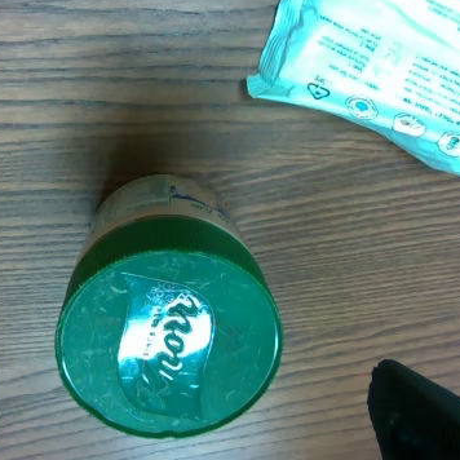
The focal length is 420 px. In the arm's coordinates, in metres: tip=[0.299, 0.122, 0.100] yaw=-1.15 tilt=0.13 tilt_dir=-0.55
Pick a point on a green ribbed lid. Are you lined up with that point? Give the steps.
Green ribbed lid: pixel (169, 337)
Where the gripper would land: (176, 324)
Gap right in the image: about -0.002 m
Gap up in the image: about -0.004 m
Image right, in the arm's axes = (cos(yaw), sin(yaw)) = (cos(-1.15), sin(-1.15)) = (0.408, -0.913)
Image up, in the arm's axes = (-sin(yaw), cos(yaw)) = (0.913, 0.408)
Move = gap right * image right + gap up * image up = -0.002 * (0.408, -0.913) + (-0.004) * (0.913, 0.408) = (-0.004, 0.000) m
Goal = tip + move = (0.299, 0.122) + (-0.004, 0.000) = (0.295, 0.122) m
Distance to move = sqrt((-0.004)^2 + 0.000^2) = 0.004 m
Lined up (within 0.02 m)? 0.004 < 0.02, so yes
